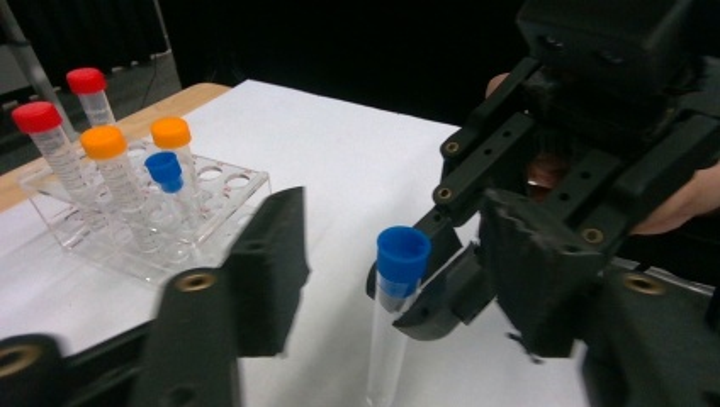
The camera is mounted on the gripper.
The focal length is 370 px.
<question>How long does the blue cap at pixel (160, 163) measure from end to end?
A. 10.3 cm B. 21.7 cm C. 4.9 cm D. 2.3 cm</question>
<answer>D</answer>
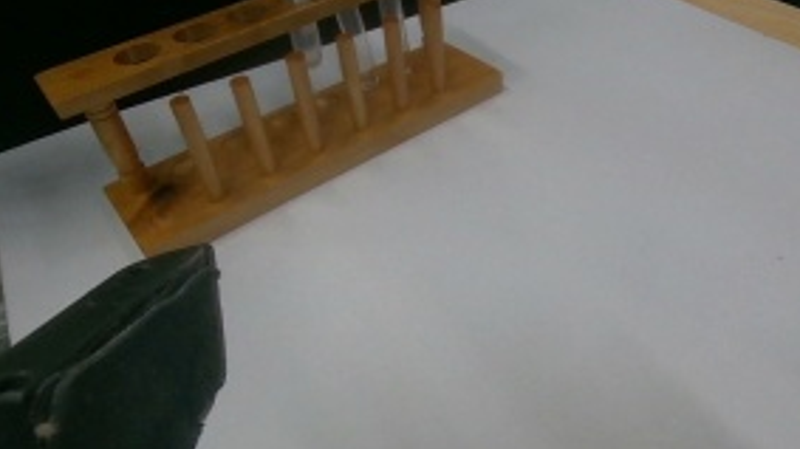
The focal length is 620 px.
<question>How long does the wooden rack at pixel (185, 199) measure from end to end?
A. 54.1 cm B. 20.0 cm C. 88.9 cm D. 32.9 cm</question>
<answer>B</answer>
